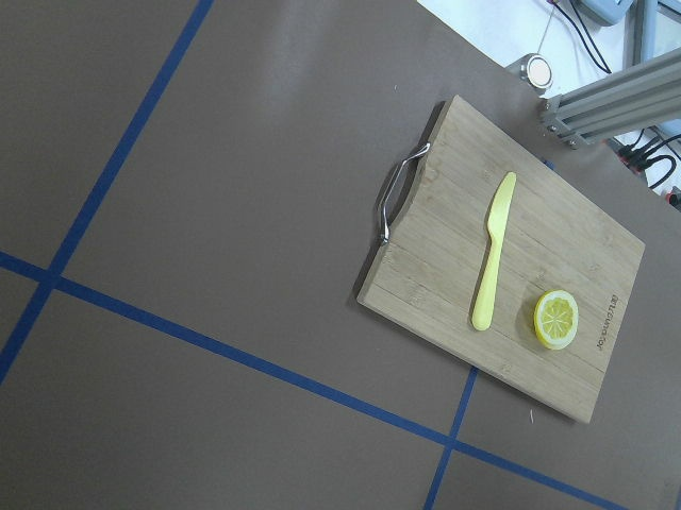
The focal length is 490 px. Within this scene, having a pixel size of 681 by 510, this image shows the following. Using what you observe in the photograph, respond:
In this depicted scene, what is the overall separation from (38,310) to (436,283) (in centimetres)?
34.5

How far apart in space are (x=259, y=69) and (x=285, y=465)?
354mm

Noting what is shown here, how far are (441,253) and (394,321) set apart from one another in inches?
3.31

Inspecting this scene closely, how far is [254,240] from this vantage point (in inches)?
17.14

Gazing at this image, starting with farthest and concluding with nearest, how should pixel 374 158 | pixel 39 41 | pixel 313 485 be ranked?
pixel 374 158 → pixel 313 485 → pixel 39 41

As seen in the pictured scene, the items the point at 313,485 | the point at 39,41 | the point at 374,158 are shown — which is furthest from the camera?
the point at 374,158

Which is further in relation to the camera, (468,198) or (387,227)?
(468,198)

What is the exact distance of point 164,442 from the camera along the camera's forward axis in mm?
399

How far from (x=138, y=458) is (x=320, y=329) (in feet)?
0.59

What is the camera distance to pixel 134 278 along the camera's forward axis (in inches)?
15.53

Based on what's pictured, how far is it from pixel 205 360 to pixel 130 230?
0.12 meters

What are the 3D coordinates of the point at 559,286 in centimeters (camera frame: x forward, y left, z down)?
(56.3, -24.8, 3.2)

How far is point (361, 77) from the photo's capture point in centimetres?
48.6

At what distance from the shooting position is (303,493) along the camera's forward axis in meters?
0.45

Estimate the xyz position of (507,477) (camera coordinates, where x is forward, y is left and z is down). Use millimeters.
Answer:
(541, -182, 241)

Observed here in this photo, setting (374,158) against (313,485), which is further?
(374,158)

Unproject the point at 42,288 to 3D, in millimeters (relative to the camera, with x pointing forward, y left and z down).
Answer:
(368, 223, 23)

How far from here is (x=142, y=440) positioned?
39.2 cm

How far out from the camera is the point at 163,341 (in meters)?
0.40

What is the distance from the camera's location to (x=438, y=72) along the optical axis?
0.52 metres

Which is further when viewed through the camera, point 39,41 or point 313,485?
point 313,485

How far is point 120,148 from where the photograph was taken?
0.39 metres

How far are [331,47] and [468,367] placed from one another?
353mm
